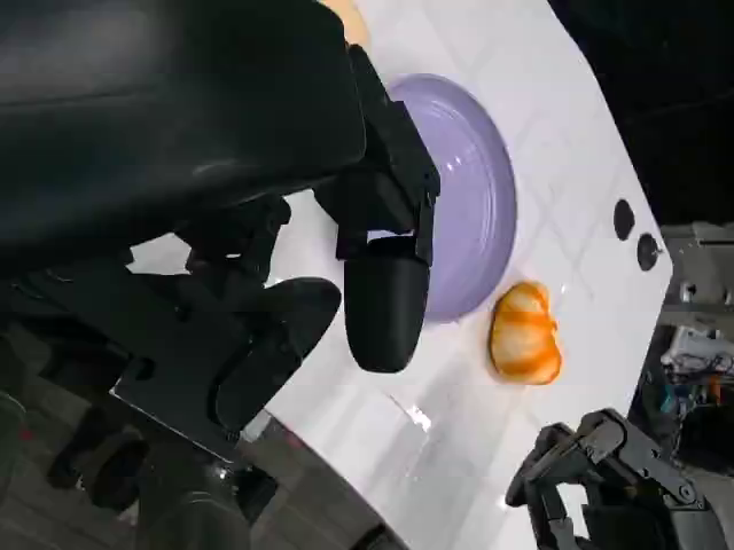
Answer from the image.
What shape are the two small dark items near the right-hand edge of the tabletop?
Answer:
They look round or oval.
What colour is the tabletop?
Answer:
The tabletop is white.
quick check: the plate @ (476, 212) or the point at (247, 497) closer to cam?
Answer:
plate @ (476, 212)
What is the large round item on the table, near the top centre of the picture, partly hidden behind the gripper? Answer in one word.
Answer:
Plate
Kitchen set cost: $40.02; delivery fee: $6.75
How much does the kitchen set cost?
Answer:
The kitchen set costs $40.02.
